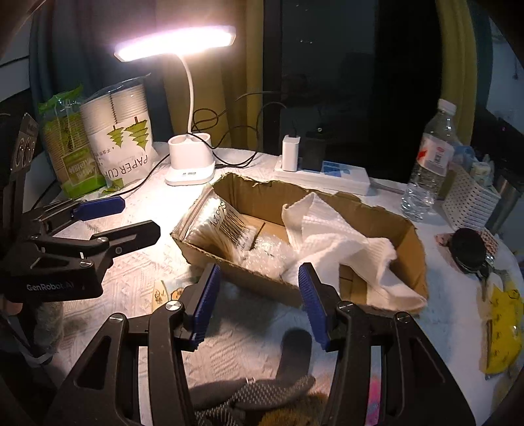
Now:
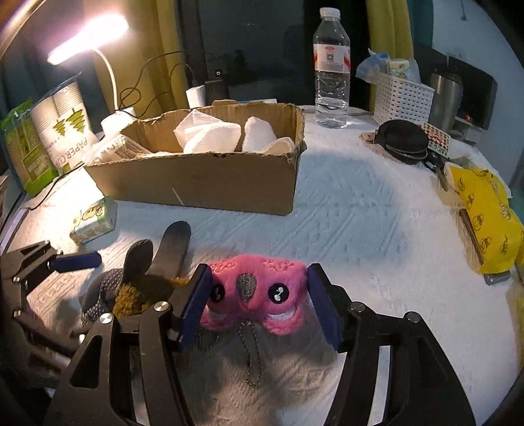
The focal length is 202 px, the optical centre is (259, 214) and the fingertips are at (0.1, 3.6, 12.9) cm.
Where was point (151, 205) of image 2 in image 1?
[259, 299]
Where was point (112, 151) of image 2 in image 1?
[215, 227]
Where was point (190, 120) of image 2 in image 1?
[307, 204]
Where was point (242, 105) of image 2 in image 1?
[366, 206]
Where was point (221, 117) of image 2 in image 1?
[342, 212]
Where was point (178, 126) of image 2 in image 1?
[291, 205]
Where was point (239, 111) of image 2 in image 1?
[361, 212]
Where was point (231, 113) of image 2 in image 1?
[352, 210]
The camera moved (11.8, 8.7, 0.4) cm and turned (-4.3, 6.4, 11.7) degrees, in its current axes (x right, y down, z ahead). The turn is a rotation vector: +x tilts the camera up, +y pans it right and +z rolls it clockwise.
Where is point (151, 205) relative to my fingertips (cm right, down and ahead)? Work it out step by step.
Match in image 1: (259, 299)
Lens distortion: too large to triangulate
Depth ≈ 21.0 cm
Right of the camera ≈ -12.4 cm
Down from the camera ≈ -1.0 cm
From the fingertips = (right, down, depth) - fingertips = (-12.4, -1.0, 21.0) - (0.1, 3.6, 12.9) = (-12.5, -4.6, 8.1) cm
If I closed now, would that point be between the fingertips? no
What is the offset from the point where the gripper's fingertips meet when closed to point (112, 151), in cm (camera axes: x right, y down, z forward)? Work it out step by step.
Match in image 1: (215, 227)
Lens distortion: too large to triangulate
Depth ≈ 19.3 cm
Right of the camera ≈ -18.3 cm
Down from the camera ≈ -7.8 cm
From the fingertips = (right, down, depth) - fingertips = (-18.3, -7.8, 19.3) - (0.1, 3.6, 12.9) = (-18.4, -11.4, 6.4) cm
If I closed now, would that point be between the fingertips? no
